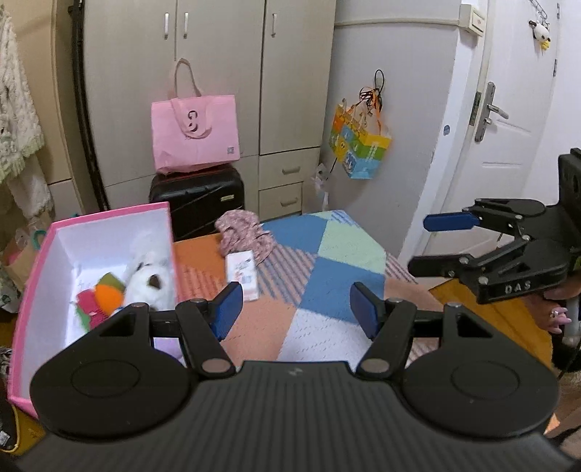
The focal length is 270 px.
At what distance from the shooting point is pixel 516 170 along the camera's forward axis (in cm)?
100.0

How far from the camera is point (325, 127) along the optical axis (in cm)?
130.3

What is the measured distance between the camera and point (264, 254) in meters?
0.451

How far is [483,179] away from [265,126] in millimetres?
965

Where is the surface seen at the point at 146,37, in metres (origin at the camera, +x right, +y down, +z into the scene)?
(-0.521, -0.660, 0.682)

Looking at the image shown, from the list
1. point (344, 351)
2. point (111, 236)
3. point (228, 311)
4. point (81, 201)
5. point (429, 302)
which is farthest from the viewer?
point (81, 201)

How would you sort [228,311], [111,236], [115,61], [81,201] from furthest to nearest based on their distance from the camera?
1. [81,201]
2. [115,61]
3. [111,236]
4. [228,311]

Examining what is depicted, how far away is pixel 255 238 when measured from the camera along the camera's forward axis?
455mm

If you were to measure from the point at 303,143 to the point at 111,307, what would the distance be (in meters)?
1.166

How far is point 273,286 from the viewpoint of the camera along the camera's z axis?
409 mm

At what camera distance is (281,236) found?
20.09 inches

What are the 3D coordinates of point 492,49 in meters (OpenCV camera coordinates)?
(0.647, -0.570, 0.558)

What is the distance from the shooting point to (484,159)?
841 millimetres

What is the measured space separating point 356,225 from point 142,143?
0.851 meters

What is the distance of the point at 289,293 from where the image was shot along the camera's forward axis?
0.399 metres

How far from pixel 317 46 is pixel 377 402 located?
4.228ft

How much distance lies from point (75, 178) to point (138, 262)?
98.1 cm

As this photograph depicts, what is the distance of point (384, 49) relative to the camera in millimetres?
832

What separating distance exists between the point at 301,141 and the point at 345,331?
109.0 centimetres

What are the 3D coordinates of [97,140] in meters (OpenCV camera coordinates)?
(-0.739, -0.315, 0.793)

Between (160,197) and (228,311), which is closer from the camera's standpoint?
(228,311)

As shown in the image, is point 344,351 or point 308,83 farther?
point 308,83

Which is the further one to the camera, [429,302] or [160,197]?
[160,197]
